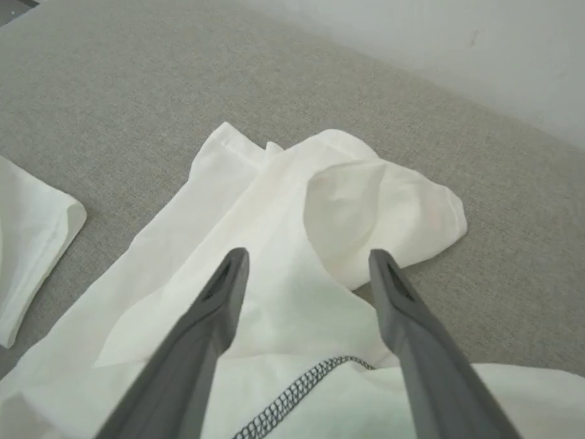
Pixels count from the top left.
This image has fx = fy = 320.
Depth to the spot at pixel (36, 307), please. about 20.2 centimeters
which one closer to camera, the spot at pixel (521, 238) or the spot at pixel (330, 89)? the spot at pixel (521, 238)
Compute the depth of the spot at pixel (267, 50) in camera coordinates. about 35.3 centimeters
What's the distance from my viewpoint to the spot at pixel (417, 118)? about 27.9 centimeters
How far does the camera sit from the spot at pixel (196, 377)? about 6.9 centimeters
